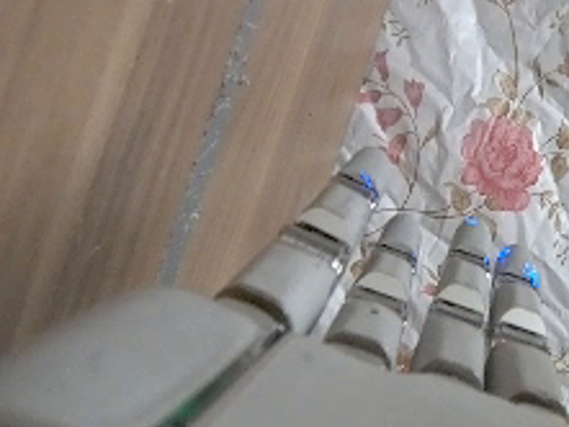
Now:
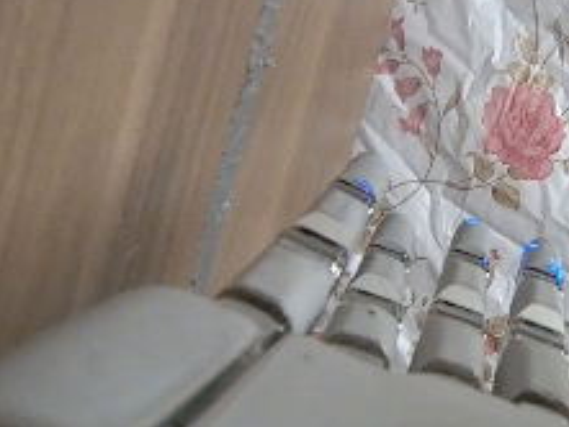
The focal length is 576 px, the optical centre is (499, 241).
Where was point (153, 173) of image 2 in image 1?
[118, 175]
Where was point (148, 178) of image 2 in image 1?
[112, 179]
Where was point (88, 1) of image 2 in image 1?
[59, 1]
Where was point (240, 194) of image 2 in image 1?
[210, 206]
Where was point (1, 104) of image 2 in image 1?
out of view
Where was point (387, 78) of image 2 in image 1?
[369, 107]
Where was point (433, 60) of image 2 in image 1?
[415, 92]
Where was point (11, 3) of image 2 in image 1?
out of view
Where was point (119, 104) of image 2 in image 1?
[86, 103]
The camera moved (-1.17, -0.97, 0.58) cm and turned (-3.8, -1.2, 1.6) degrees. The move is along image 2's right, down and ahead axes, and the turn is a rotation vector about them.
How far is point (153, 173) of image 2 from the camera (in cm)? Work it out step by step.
Match in image 1: (118, 175)
Lens distortion: small
Corrected for the turn = (118, 175) rotated by (3.8, 1.2, -1.6) degrees = (130, 148)
Shift in y = 148 - 173 = -25 px
Pixels from centre = 148 - 241 = -93 px
Depth = (focal length * move down - pixels from centre * move ahead) / shift = (576 * (-0.97) - (-93) * 0.58) / (-25) = (-558.72 - (-53.94)) / (-25) = -504.78 / (-25) = 20.2 cm
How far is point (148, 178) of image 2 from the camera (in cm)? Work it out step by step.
Match in image 1: (112, 179)
Lens distortion: small
Corrected for the turn = (112, 179) rotated by (3.8, 1.2, -1.6) degrees = (124, 152)
Shift in y = 152 - 178 = -26 px
Pixels from centre = 152 - 241 = -89 px
Depth = (focal length * move down - pixels from centre * move ahead) / shift = (576 * (-0.97) - (-89) * 0.58) / (-26) = (-558.72 - (-51.62)) / (-26) = -507.1 / (-26) = 19.5 cm
